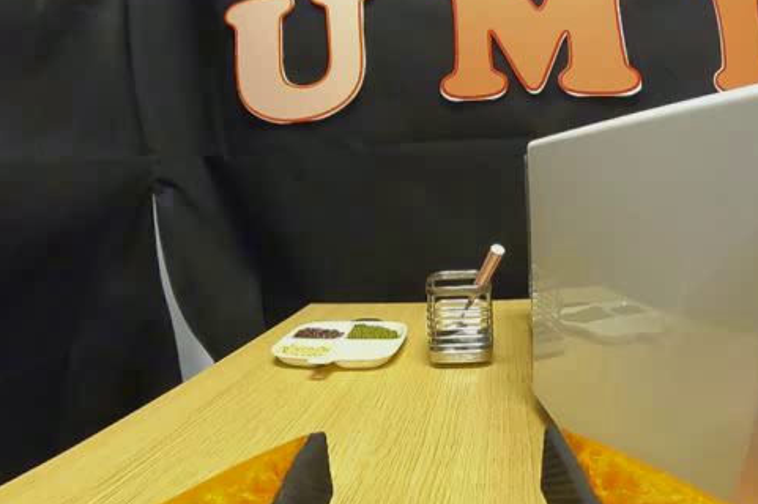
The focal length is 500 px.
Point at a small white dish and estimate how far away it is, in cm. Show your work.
Location: (341, 342)
Endpoints: (274, 344), (404, 344)
Span in the image = 404 - 274 = 130 px
Physical span ~ 17.2 cm
Depth = focal length * physical span / span in the image = 500 * 17.2 / 130 = 66.2 cm
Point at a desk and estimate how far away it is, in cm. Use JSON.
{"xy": [426, 440], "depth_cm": 39.6}
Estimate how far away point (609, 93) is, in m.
0.826
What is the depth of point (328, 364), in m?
0.599
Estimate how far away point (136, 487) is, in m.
0.284
